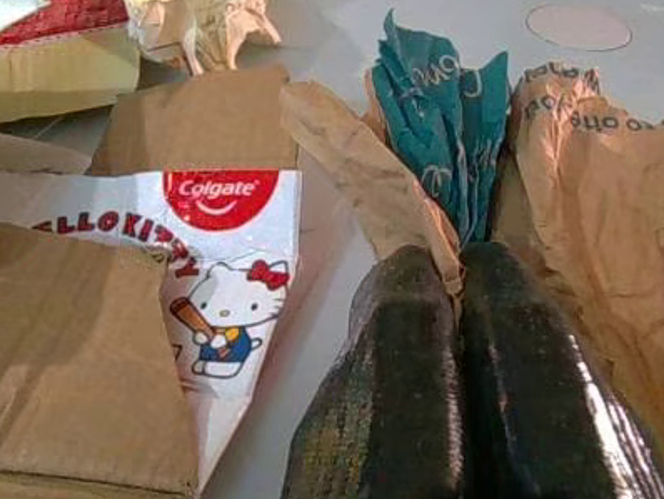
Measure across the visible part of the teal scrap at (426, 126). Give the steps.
Real size ≈ 2.1 cm
Endpoints: (385, 119), (503, 140)
Size in the image = √((503 - 385)² + (140 - 119)²) = 120 px
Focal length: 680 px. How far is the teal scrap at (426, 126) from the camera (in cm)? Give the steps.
Distance = focal length × real size / size in the image = 680 × 2.1 / 120 = 11.9 cm
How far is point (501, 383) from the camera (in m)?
0.065
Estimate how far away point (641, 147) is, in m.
0.119
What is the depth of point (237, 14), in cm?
25.6
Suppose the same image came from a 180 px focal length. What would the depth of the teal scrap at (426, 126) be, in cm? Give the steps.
Distance = focal length × real size / size in the image = 180 × 2.1 / 120 = 3.1 cm
